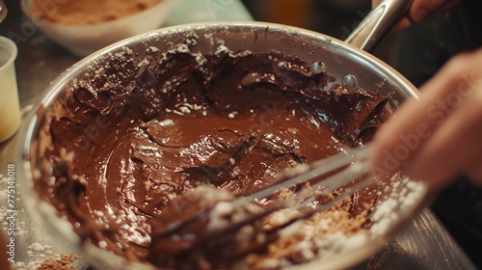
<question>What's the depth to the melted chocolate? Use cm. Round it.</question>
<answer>Approx. 43 centimeters.</answer>
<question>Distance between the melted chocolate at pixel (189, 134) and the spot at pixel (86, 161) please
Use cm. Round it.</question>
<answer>Approx. 7 centimeters.</answer>
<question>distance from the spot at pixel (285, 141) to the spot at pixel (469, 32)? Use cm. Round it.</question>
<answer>Approx. 17 centimeters.</answer>
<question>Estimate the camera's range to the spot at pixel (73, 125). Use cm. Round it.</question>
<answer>Approx. 40 centimeters.</answer>
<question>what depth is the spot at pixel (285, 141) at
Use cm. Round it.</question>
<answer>Approx. 43 centimeters.</answer>
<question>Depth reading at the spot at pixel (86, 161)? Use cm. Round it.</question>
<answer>Approx. 41 centimeters.</answer>
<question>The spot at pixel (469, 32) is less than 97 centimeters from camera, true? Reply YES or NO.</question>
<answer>YES.</answer>
